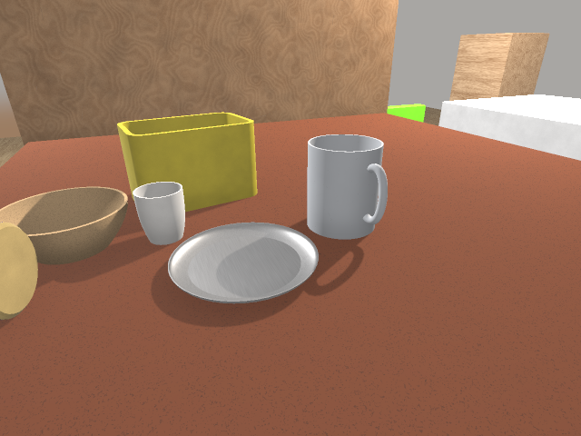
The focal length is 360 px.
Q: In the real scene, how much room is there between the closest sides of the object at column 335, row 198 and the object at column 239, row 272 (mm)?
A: 32
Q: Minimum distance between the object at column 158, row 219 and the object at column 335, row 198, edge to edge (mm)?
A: 157
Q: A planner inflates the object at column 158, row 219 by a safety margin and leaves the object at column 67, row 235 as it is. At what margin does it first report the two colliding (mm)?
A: 10
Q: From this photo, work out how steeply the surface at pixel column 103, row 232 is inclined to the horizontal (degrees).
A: 64
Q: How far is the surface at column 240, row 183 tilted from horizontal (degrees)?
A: 90
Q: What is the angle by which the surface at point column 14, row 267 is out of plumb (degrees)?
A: 0
